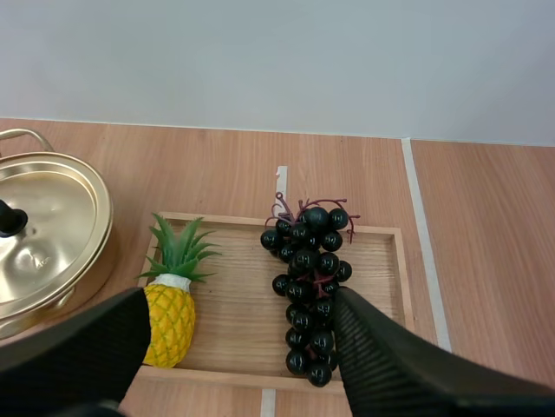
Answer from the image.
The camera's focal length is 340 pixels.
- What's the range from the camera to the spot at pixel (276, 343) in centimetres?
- The camera is 30.9 cm from the spot at pixel (276, 343).
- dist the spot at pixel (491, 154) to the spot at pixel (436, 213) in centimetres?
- I get 13.0 cm.
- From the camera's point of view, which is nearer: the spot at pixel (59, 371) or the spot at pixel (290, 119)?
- The closer one is the spot at pixel (59, 371).
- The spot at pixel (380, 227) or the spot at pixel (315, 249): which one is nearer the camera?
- It looks like the spot at pixel (315, 249) is nearer.
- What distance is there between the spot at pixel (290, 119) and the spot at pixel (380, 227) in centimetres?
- Around 17.7 cm.
